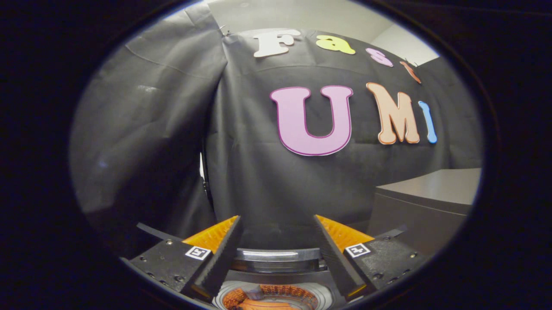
What distance separates pixel 366,107 from the camera? Reply in plain English. Relative to the camera, pixel 366,107 sits at a depth of 43.5 cm.
What is the true 3D distance from the black cloth wall at 267,181 to pixel 216,150? Reply in plain English. The black cloth wall at 267,181 and pixel 216,150 are 21.6 cm apart.
Taking 15 cm as the threshold, is pixel 202,201 beyond it from the camera? yes
Estimate the distance that separates pixel 372,189 and pixel 299,141. Reply in plain English. The Euclidean distance from pixel 372,189 to pixel 299,141 measures 36.2 cm.
Work out which of pixel 234,196 and the black cloth wall at 267,181 is closer to the camera. Reply in plain English. Of pixel 234,196 and the black cloth wall at 267,181, the lower depth value goes to pixel 234,196.
In terms of distance from the camera, does pixel 372,189 exceed pixel 216,150? yes
Find the distance between pixel 202,201 and pixel 366,107. Reply in plain English. Pixel 202,201 and pixel 366,107 are 69.3 cm apart.
Could you estimate how far pixel 396,167 is from the camera? Reply in plain English. Pixel 396,167 sits 44.0 cm from the camera.
